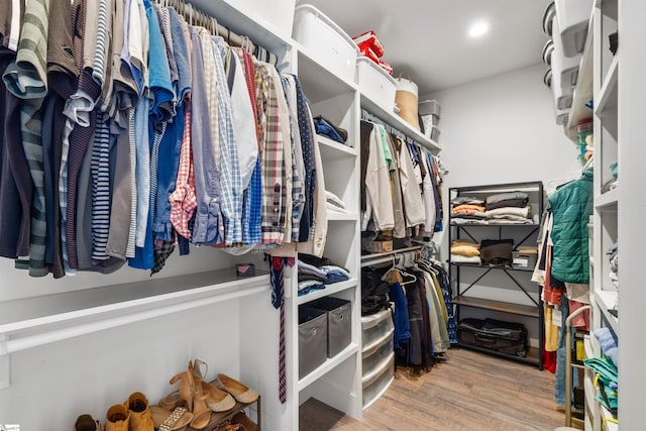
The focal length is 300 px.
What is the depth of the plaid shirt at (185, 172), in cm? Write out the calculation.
Opposite edges: (187, 100), (187, 239)
Physical size across the view: about 38.8 cm
Apparent size = 239 - 100 = 139 px
Depth = focal length * physical size / apparent size = 300 * 38.8 / 139 = 83.7 cm
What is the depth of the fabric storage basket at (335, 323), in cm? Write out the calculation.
Opposite edges: (324, 297), (343, 350)
Physical size across the view: about 31.8 cm
Apparent size = sqrt((343 - 324)^2 + (350 - 297)^2) = 56 px
Depth = focal length * physical size / apparent size = 300 * 31.8 / 56 = 170.4 cm
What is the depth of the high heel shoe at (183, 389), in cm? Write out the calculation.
Opposite edges: (189, 361), (190, 411)
Physical size across the view: about 21.2 cm
Apparent size = sqrt((190 - 189)^2 + (411 - 361)^2) = 50 px
Depth = focal length * physical size / apparent size = 300 * 21.2 / 50 = 127.2 cm
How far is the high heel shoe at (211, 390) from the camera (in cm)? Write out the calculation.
Opposite edges: (193, 360), (232, 408)
Physical size across the view: about 27.0 cm
Apparent size = sqrt((232 - 193)^2 + (408 - 360)^2) = 62 px
Depth = focal length * physical size / apparent size = 300 * 27.0 / 62 = 130.6 cm
